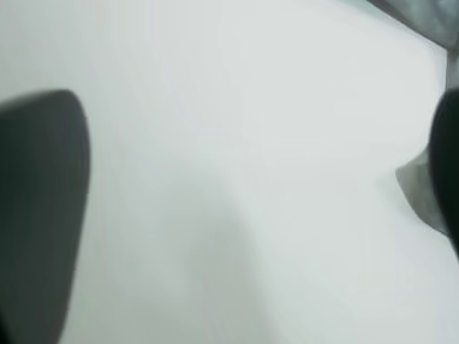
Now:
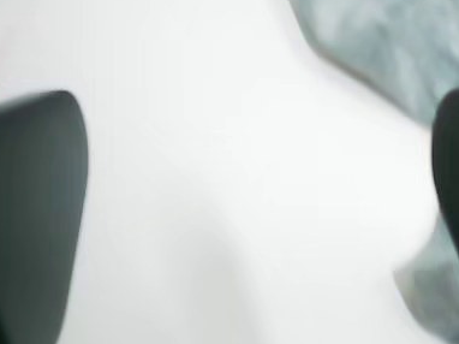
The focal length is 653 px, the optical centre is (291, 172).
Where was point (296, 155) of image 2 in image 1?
[301, 68]
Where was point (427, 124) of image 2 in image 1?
[430, 37]
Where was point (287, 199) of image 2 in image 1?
[293, 108]
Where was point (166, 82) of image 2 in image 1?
out of view
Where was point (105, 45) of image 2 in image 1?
out of view
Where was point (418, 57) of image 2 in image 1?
out of view
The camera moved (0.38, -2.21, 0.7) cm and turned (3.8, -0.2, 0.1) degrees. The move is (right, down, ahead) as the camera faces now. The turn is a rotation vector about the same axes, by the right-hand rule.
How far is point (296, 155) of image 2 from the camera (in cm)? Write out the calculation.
In image 1: (301, 68)
Lens distortion: small
Corrected for the turn = (301, 68) rotated by (-3.8, 0.2, -0.1) degrees = (303, 112)
Parallax in y = 112 - 155 = -43 px
Pixels from centre = 112 - 172 = -60 px
Depth = (focal length × move down - pixels from centre × move ahead) / parallax = (653 × (-2.21) - (-60) × 0.7) / (-43) = (-1443.13 - (-42)) / (-43) = -1401.13 / (-43) = 32.6 cm
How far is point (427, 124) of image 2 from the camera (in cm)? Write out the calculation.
In image 1: (430, 37)
Lens distortion: small
Corrected for the turn = (430, 37) rotated by (-3.8, 0.2, -0.1) degrees = (431, 81)
Parallax in y = 81 - 124 = -43 px
Pixels from centre = 81 - 172 = -91 px
Depth = (focal length × move down - pixels from centre × move ahead) / parallax = (653 × (-2.21) - (-91) × 0.7) / (-43) = (-1443.13 - (-63.7)) / (-43) = -1379.43 / (-43) = 32.1 cm
